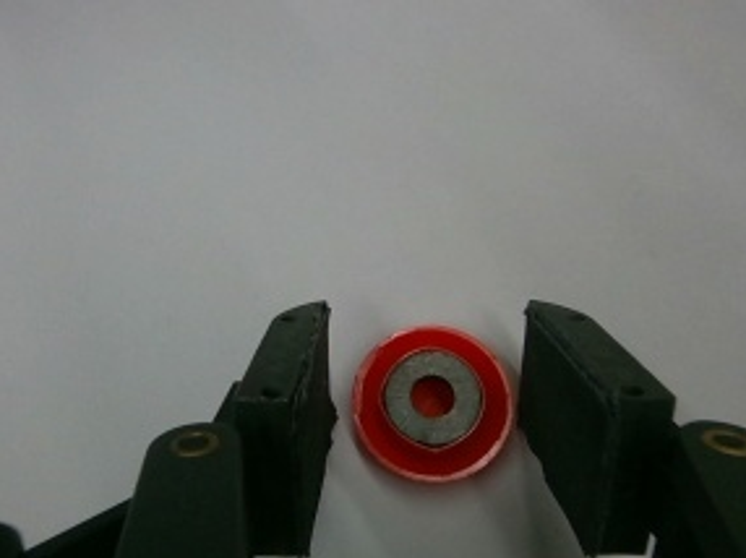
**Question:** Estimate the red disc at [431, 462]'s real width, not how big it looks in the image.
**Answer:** 29 mm

